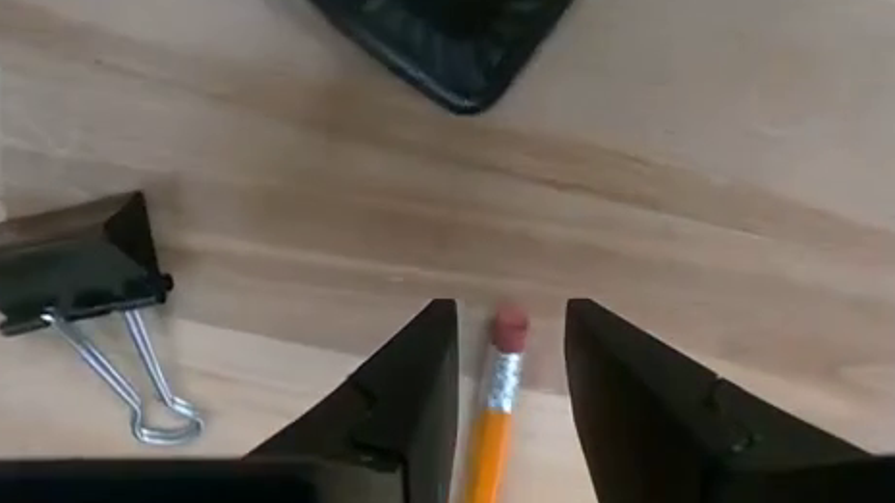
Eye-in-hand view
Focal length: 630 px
### I'm aiming for the black binder clip located at (56,264): left or right from here?
Left, no doubt.

### To center the pencil located at (512,322) on the gripper's axis, what sideways and vertical motion is required? No need to be exact.
Correction is 1 mm left and 7 mm down.

### Quick one: depth of the black binder clip located at (56,264)? No need to be exact.
Somewhere near 107 mm.

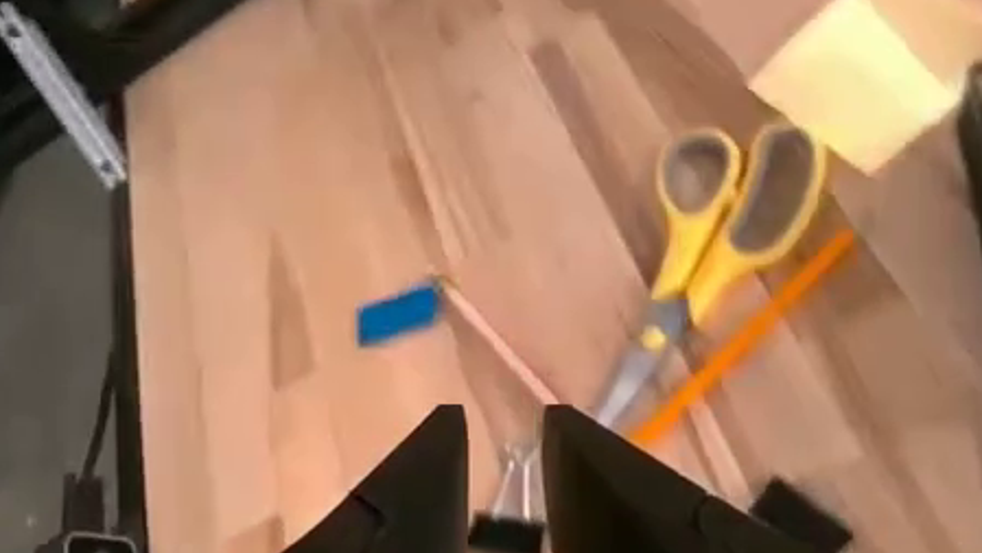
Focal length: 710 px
### I'm aiming for the scissors located at (742,206): left or right from here?
Right, no doubt.

### Quick one: depth of the scissors located at (742,206)? No need to be exact.
Somewhere near 313 mm.

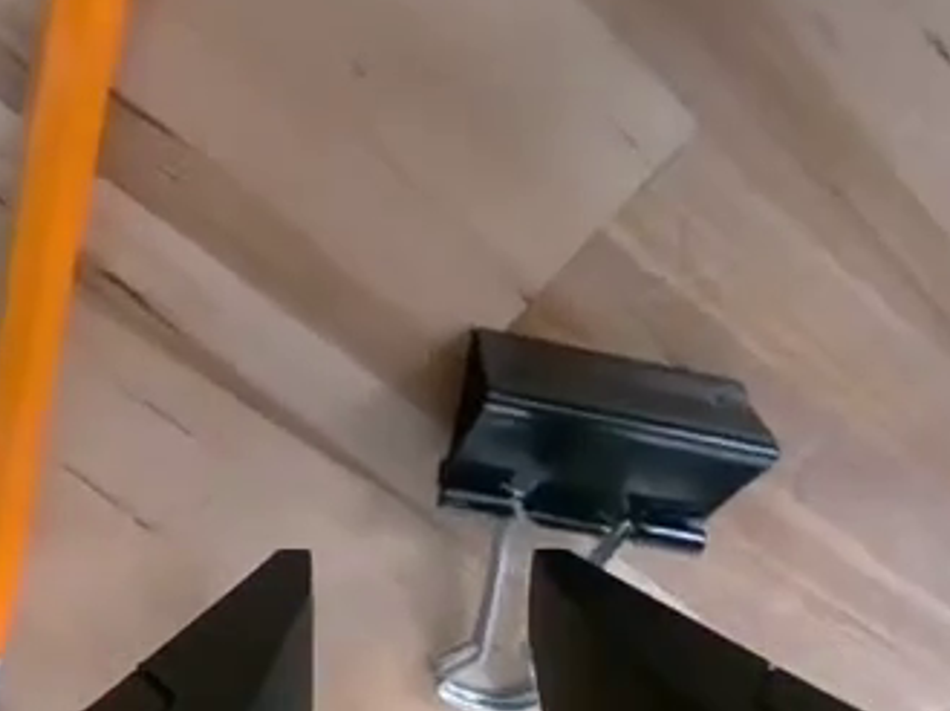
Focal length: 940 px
### I'm aiming for the black binder clip located at (607,446): left or right from here?
Right, no doubt.

### Quick one: depth of the black binder clip located at (607,446)? No need to be exact.
Somewhere near 103 mm.

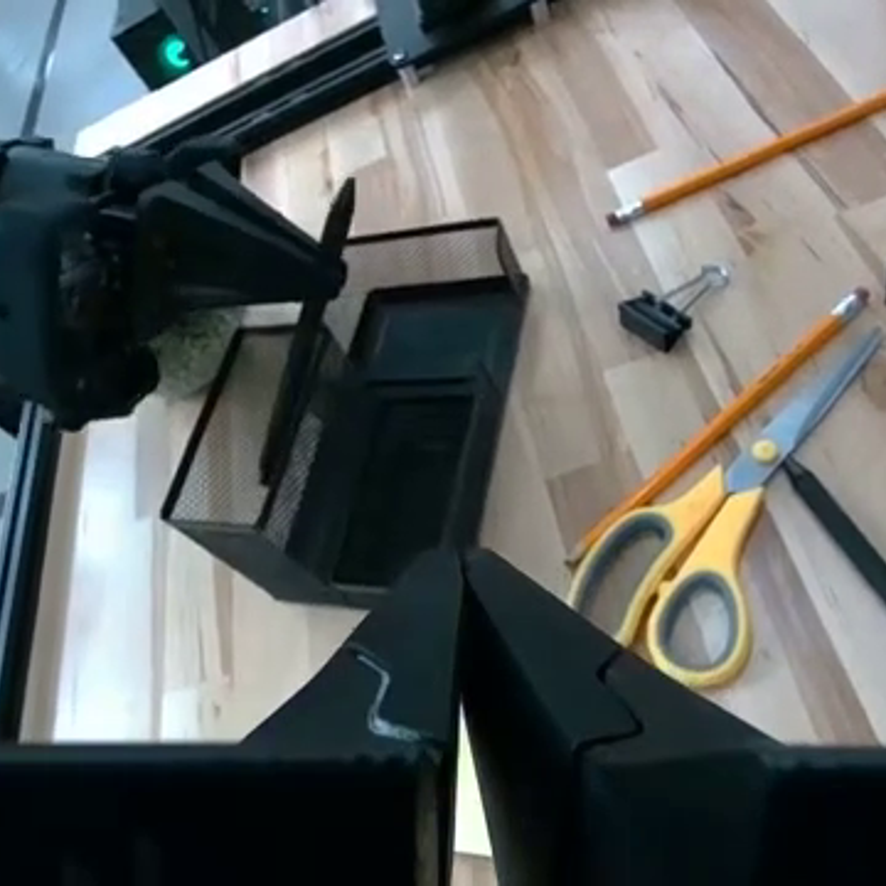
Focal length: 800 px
### I'm aiming for the scissors located at (665,557): left or right from here?
Right, no doubt.

### Quick one: depth of the scissors located at (665,557)? No need to be exact.
Somewhere near 335 mm.

